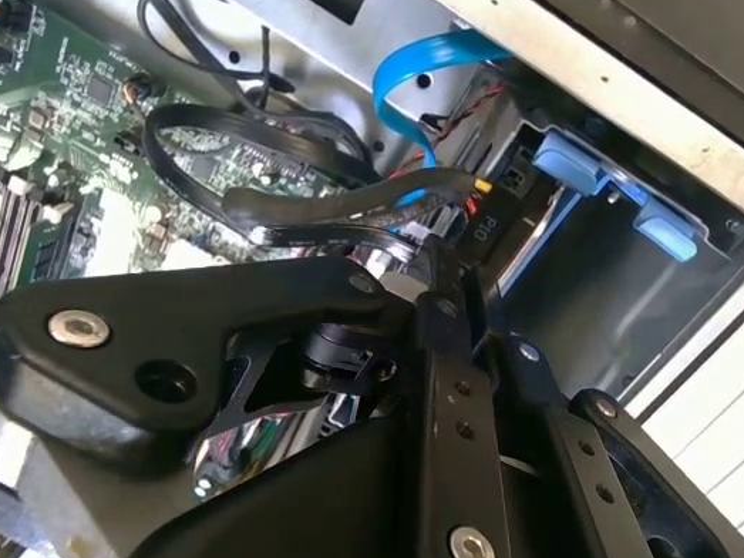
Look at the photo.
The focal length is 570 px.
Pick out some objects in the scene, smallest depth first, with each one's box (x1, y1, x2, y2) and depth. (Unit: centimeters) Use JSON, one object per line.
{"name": "blue ribbon cable", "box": [373, 30, 509, 167], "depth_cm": 13.0}
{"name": "blue plastic drive bracket", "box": [533, 130, 697, 262], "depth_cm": 13.5}
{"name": "black cable", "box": [222, 168, 481, 229], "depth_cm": 14.3}

